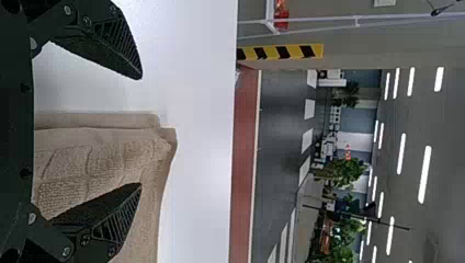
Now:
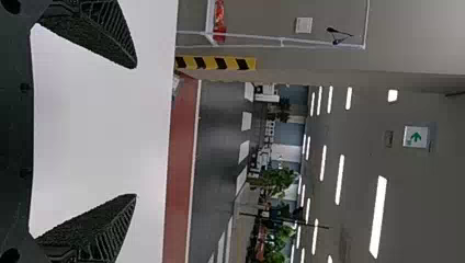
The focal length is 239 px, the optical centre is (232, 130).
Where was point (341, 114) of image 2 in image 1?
[427, 97]
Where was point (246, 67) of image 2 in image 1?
[311, 54]
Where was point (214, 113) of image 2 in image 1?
[275, 103]
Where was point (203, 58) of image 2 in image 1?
[263, 48]
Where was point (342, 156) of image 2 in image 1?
[429, 147]
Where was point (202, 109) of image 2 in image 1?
[263, 99]
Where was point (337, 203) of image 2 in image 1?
[420, 201]
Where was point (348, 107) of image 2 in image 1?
[437, 89]
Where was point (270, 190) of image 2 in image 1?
[336, 181]
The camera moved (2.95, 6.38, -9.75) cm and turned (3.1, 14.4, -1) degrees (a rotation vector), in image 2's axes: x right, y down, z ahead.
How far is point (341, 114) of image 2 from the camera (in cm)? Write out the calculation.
In image 1: (427, 97)
Lens distortion: small
With the camera's turn undone = (427, 97) rotated by (-3.1, -14.4, 1) degrees = (342, 116)
Disparity in y = 116 - 114 = 2 px, too small to triangulate
Depth by eye ≈ 671.8 cm
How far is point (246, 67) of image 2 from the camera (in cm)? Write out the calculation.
In image 1: (311, 54)
Lens distortion: small
With the camera's turn undone = (311, 54) rotated by (-3.1, -14.4, 1) degrees = (249, 72)
Disparity in y = 72 - 67 = 5 px, too small to triangulate
Depth by eye ≈ 203.8 cm
